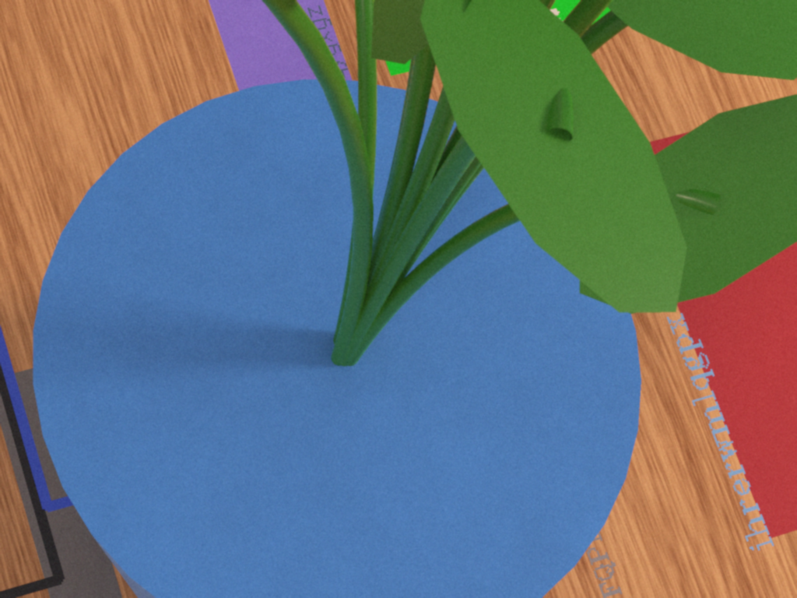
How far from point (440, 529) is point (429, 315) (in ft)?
0.175

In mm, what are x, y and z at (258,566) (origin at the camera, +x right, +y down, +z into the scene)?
(-32, 61, 451)

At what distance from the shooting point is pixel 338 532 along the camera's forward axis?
45.7 cm

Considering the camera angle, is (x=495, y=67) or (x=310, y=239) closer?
(x=495, y=67)

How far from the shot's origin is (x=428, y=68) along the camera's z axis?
0.339 m

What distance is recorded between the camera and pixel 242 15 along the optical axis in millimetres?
649

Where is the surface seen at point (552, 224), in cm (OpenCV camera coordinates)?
(2.0, -1.0, 25.8)

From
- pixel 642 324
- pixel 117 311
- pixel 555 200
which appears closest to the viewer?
pixel 555 200

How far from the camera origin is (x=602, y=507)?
18.55 inches

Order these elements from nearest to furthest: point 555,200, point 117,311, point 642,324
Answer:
point 555,200, point 117,311, point 642,324

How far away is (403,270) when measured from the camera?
416 millimetres

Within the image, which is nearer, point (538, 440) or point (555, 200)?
point (555, 200)

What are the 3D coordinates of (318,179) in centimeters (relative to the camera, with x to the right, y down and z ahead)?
(-2.0, -3.0, 48.7)

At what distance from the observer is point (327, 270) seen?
0.479 meters

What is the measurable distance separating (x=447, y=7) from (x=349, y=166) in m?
0.095

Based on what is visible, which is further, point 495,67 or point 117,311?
point 117,311

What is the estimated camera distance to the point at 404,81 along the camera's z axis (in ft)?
2.137

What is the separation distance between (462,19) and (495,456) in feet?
0.737

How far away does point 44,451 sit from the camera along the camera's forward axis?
0.587 m

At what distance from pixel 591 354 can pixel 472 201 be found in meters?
0.049

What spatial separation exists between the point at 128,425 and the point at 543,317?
0.106 meters

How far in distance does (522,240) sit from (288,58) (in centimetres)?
18.1

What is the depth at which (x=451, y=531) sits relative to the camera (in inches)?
18.20
